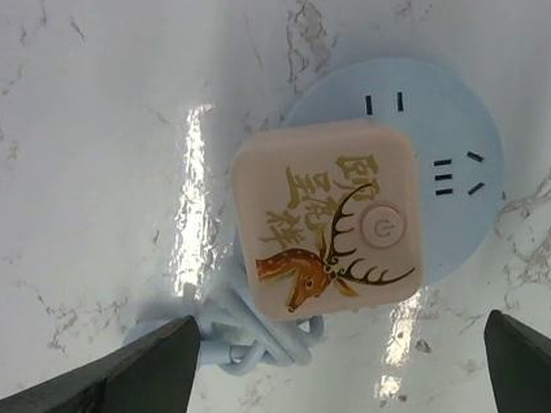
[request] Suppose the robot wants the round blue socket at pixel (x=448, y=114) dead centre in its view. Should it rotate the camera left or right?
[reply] Right
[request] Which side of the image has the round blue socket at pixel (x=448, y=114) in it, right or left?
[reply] Right
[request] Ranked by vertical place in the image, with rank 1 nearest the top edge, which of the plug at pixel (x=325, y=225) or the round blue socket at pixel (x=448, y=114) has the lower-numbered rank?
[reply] The round blue socket
